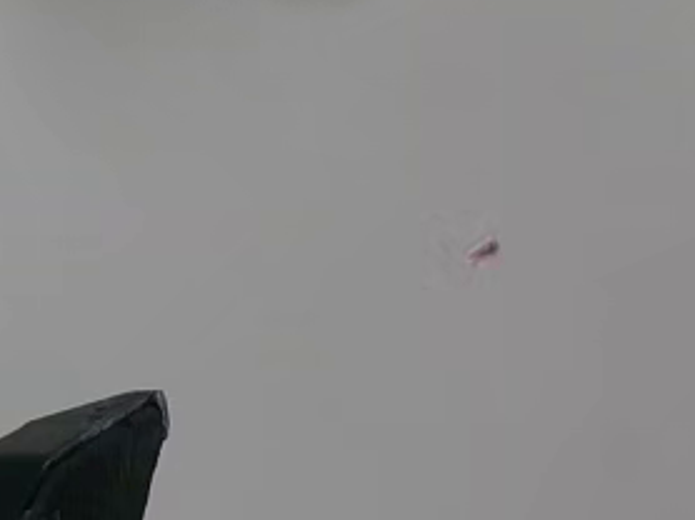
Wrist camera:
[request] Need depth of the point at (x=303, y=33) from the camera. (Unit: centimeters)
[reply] 25 cm.
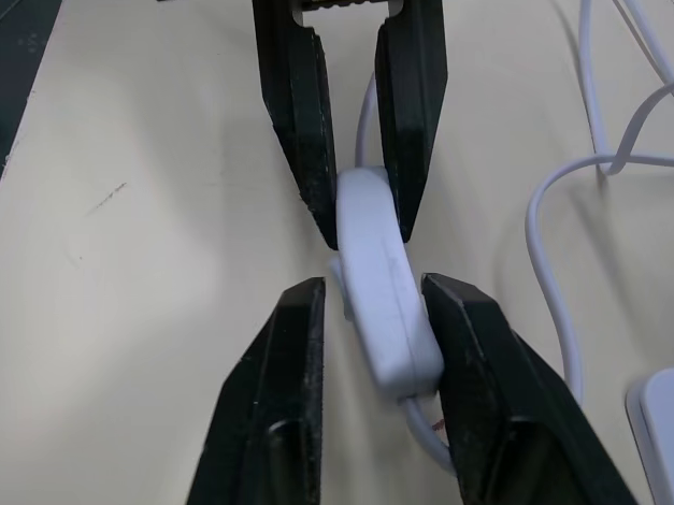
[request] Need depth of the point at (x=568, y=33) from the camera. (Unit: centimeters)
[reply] 26 cm.
